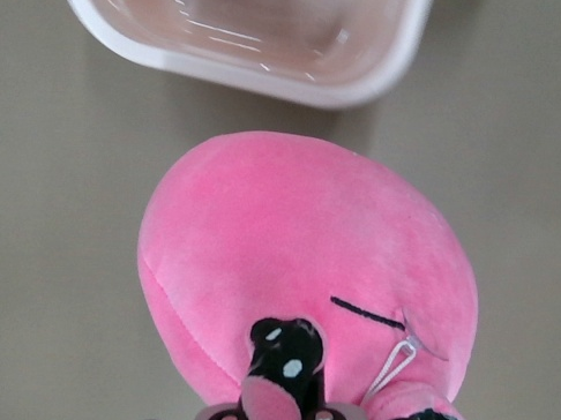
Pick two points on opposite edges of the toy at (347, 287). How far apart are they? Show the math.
Actual size ~ 12.8 cm
Opposite edges: (164, 341), (463, 253)
Size in pixels = sqrt((463 - 164)**2 + (341 - 253)**2) = 312 px
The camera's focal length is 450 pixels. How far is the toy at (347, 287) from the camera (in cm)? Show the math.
Distance = focal length * actual size / size in pixels = 450 * 12.8 / 312 = 18.5 cm
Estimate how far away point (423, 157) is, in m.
0.47
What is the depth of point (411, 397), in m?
0.14
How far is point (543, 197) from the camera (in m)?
0.50
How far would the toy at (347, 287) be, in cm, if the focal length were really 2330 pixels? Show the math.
Distance = focal length * actual size / size in pixels = 2330 * 12.8 / 312 = 95.6 cm
